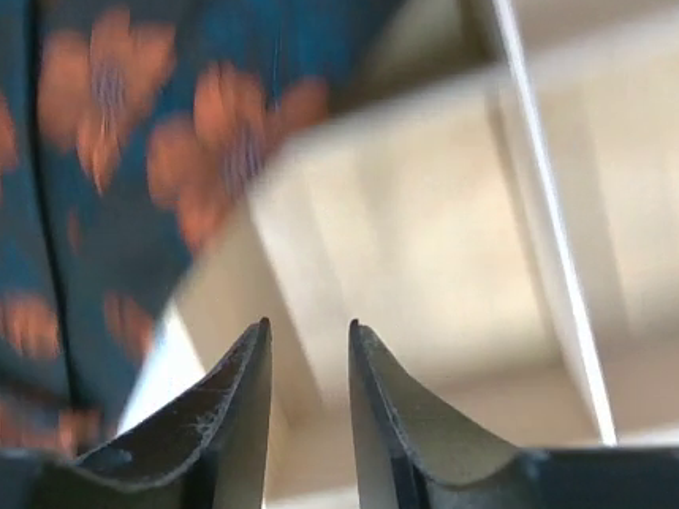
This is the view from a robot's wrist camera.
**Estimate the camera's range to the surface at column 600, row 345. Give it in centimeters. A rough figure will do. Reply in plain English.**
The camera depth at the surface at column 600, row 345 is 22 centimetres.

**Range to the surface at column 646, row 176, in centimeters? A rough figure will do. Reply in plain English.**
From where the picture was taken, the surface at column 646, row 176 is about 20 centimetres away.

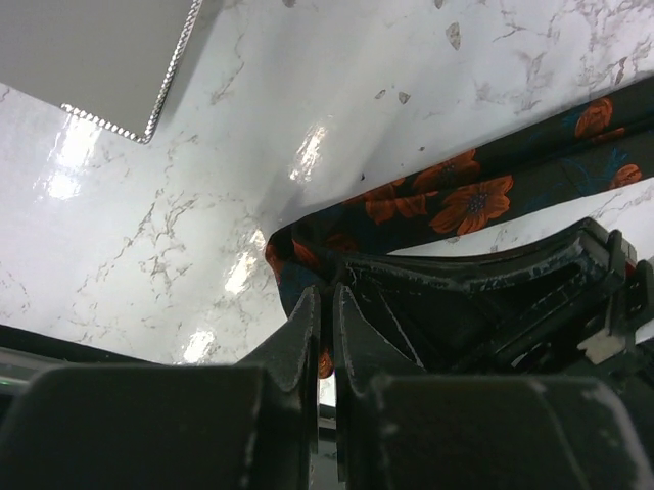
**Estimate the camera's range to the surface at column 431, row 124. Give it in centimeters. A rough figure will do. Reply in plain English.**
The camera depth at the surface at column 431, row 124 is 19 centimetres.

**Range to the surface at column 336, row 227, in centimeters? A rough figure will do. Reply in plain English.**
From where the picture was taken, the surface at column 336, row 227 is about 20 centimetres away.

